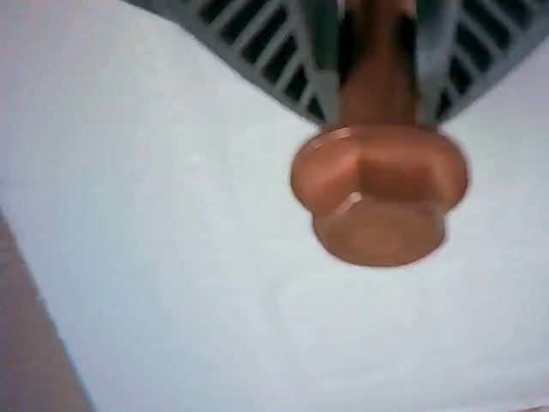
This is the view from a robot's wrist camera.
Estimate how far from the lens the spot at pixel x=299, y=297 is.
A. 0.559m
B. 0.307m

B. 0.307m

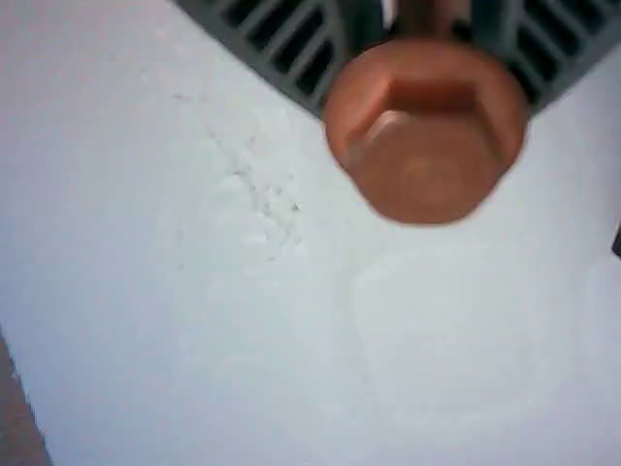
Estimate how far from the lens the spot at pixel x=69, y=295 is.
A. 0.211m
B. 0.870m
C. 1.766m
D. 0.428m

A. 0.211m

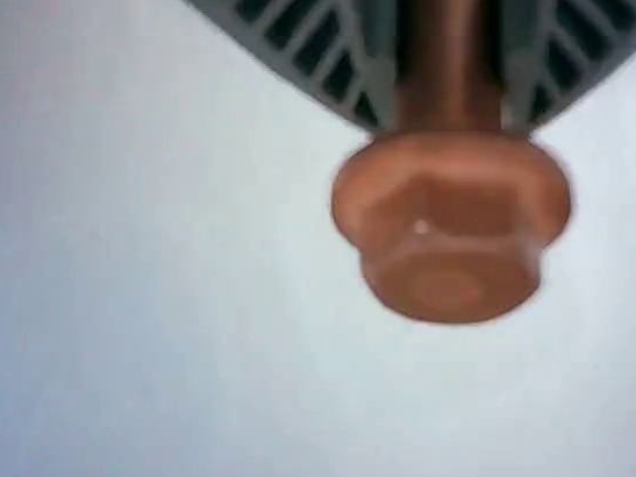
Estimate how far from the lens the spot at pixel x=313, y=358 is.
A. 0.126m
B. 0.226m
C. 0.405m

B. 0.226m

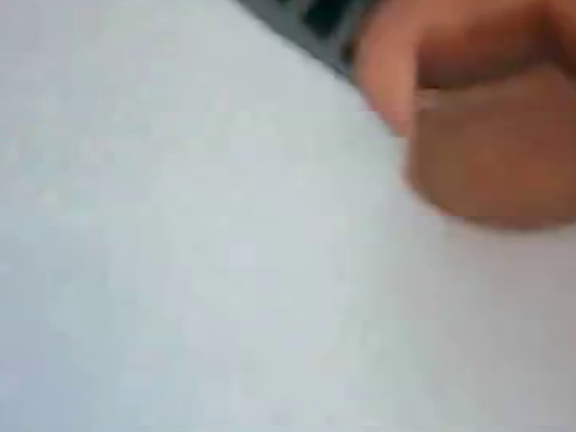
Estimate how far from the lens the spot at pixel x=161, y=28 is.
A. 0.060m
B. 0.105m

B. 0.105m

